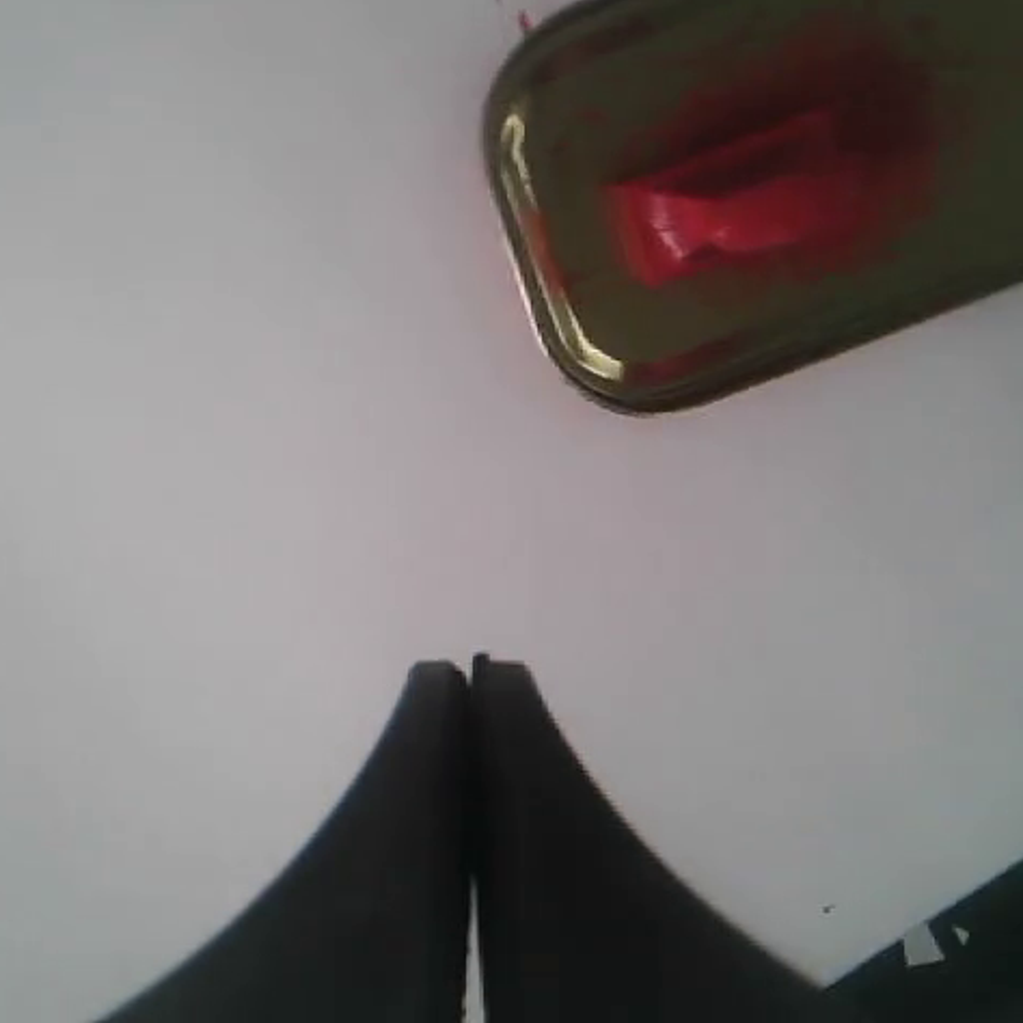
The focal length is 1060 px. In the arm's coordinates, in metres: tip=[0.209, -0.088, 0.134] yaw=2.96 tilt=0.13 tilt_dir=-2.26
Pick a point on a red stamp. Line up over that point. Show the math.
Red stamp: at (726, 203)
Going straight down, the gripper lands at: (425, 472)
Error right in the picture ≈ 0.064 m
Error up in the picture ≈ 0.057 m
Picture right, in the arm's axes = (cos(yaw), sin(yaw)) = (cos(2.96), sin(2.96)) = (-0.984, 0.181)
Picture up, in the arm's axes = (-sin(yaw), cos(yaw)) = (-0.181, -0.984)
Move = error right × picture right + error up × picture up = 0.064 × (-0.984, 0.181) + 0.057 × (-0.181, -0.984) = (-0.073, -0.045) m
New position = tip + move = (0.209, -0.088) + (-0.073, -0.045) = (0.136, -0.133) m
Length of the move = √((-0.073)² + (-0.045)²) = 0.086 m
Lined up already (within 0.02 m)? 0.086 ≥ 0.02, so no
